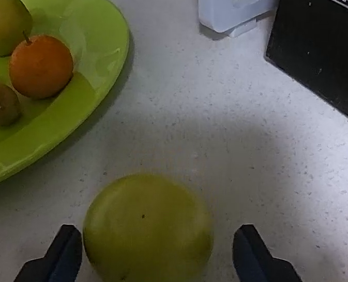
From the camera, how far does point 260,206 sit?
145 millimetres

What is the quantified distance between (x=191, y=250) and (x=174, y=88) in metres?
0.117

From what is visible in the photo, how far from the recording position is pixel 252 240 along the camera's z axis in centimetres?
9.9

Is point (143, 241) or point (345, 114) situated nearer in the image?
point (143, 241)

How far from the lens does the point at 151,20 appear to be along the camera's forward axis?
0.245 m

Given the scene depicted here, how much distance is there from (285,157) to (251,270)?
83mm

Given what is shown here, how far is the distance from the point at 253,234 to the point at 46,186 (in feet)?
0.353

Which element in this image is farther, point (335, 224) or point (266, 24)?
point (266, 24)

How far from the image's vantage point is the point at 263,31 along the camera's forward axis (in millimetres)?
230

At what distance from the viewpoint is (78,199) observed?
15.1cm

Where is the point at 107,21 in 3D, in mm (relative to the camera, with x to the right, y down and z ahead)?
(-47, -87, 215)

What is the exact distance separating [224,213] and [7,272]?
107 mm

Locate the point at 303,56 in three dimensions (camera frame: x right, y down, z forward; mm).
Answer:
(79, -52, 179)

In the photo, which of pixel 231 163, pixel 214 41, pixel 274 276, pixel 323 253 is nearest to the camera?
pixel 274 276

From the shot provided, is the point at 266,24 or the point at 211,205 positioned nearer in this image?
the point at 211,205

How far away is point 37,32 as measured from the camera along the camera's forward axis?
0.237 metres

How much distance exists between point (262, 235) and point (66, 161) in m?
0.107

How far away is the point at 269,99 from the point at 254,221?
3.18 inches

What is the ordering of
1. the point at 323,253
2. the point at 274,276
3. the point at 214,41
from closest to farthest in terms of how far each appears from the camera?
the point at 274,276 → the point at 323,253 → the point at 214,41

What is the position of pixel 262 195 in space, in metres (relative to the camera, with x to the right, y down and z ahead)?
(0.043, 0.026, 0.148)

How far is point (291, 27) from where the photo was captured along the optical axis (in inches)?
6.90

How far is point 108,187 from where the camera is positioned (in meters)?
0.111

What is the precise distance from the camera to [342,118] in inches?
6.90
